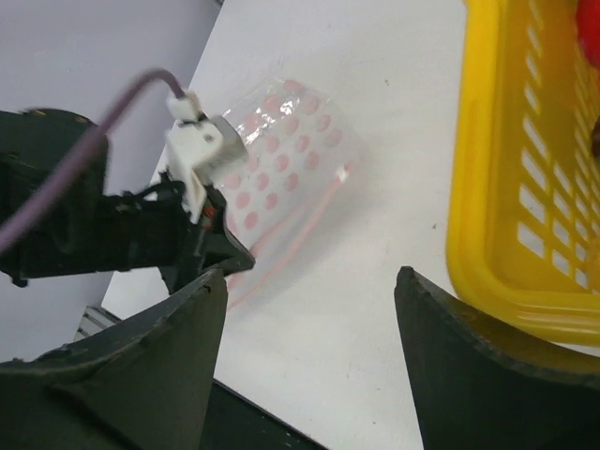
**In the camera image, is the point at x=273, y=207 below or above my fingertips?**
above

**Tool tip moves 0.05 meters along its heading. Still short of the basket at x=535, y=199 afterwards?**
no

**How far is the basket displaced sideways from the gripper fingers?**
right: 0.093 meters

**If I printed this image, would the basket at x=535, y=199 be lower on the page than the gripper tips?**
no

